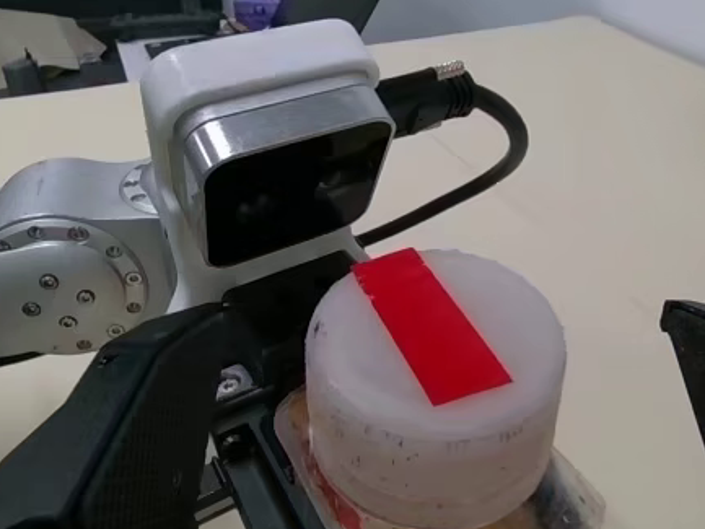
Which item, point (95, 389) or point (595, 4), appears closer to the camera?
point (95, 389)

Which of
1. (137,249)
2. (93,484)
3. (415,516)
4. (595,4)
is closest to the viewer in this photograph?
(93,484)

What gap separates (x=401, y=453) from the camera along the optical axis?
90 millimetres

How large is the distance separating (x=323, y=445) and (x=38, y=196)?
15.9 cm

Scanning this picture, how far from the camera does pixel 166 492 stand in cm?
7.6

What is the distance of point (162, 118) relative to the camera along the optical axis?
12.5cm

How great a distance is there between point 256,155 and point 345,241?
57 mm

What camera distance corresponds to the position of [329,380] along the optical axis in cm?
9.5

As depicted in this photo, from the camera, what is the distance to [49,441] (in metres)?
0.066

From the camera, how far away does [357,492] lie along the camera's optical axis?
0.332 feet

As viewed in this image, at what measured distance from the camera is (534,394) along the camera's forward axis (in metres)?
0.091

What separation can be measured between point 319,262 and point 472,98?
0.194 feet

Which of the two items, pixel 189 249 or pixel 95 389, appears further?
pixel 189 249

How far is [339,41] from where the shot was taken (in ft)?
0.440

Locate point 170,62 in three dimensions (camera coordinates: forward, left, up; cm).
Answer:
(12.7, 3.5, 3.9)

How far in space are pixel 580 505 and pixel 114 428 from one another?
83mm

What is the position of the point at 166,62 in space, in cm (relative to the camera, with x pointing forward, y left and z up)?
(12.7, 3.6, 3.9)

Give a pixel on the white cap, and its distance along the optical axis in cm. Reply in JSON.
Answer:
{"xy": [432, 378], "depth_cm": 9.3}
